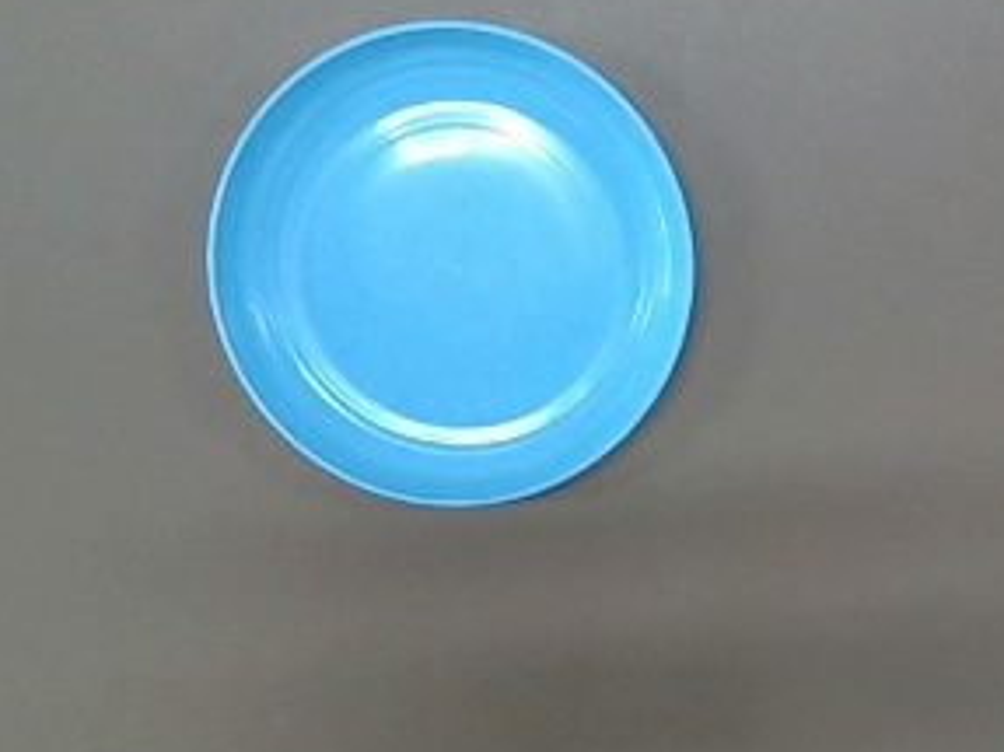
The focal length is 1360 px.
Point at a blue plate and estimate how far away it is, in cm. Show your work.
Position in the image: (453, 257)
Endpoints: (451, 22), (451, 505)
Span in pixels = 505 - 22 = 483 px
Real span ≈ 19.7 cm
Distance from the camera = focal length × real span / span in pixels = 1360 × 19.7 / 483 = 55.5 cm
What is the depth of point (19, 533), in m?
0.59
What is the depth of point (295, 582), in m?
0.59
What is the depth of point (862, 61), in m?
0.56
